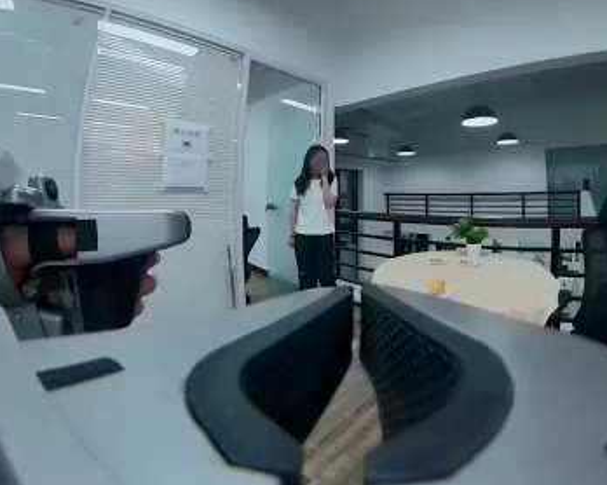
Let me know the depth of the food at <438, 285>.
a: 55 cm b: 114 cm
b
What's the z-distance of point <236, 217> from the camera?
a: 426 cm b: 211 cm
b
Which one is more distant from the lens: point <250, 40> or point <477, 140>?
a: point <250, 40> b: point <477, 140>
b
Roughly how far is the food at <438, 285> from point <342, 58> in the actual scene?
a: 261 cm b: 57 cm c: 122 cm
a
